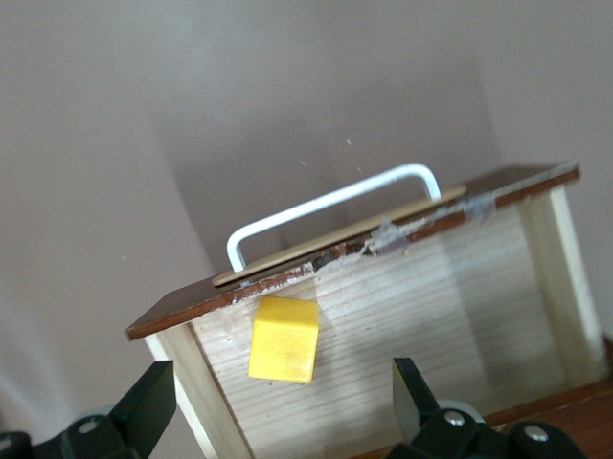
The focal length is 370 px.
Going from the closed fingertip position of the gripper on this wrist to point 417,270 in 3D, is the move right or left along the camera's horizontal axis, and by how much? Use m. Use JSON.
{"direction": "right", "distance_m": 0.103}

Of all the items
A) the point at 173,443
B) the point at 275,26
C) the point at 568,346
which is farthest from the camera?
the point at 173,443

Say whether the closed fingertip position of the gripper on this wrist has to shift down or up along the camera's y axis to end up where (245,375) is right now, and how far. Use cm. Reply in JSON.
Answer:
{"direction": "down", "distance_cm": 7.2}

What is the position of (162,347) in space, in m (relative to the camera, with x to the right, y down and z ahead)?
(-0.111, 0.088, 0.278)

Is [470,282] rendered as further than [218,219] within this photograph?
No

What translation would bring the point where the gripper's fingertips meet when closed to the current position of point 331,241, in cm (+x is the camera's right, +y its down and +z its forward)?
(2.8, -5.2, 11.1)

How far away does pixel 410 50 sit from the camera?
1.254 feet

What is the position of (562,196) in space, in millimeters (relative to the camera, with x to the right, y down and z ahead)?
(182, -25, 264)

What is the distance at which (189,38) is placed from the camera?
375mm

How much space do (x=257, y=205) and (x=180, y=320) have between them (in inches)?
7.44

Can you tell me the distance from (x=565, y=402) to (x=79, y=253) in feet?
1.636

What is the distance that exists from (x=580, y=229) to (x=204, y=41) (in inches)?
18.33

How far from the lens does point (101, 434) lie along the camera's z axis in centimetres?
9.9

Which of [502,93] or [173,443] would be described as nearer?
[502,93]

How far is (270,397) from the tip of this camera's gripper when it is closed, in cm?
20.4

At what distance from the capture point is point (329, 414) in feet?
1.139

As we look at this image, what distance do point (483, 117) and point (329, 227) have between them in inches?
8.12

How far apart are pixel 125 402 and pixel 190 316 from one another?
14.0 centimetres

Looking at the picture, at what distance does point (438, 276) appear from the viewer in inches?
12.56

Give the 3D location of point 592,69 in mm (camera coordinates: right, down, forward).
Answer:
(301, -172, 391)

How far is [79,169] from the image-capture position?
1.327 feet

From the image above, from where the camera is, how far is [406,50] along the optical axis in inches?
15.05

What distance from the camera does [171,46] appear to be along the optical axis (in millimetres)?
377

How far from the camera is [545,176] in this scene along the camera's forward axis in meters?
0.229

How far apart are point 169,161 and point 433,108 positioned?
29.2 centimetres

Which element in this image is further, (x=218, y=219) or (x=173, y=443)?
(x=173, y=443)

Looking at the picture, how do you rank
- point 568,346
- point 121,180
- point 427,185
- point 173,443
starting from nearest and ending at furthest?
point 427,185 < point 568,346 < point 121,180 < point 173,443
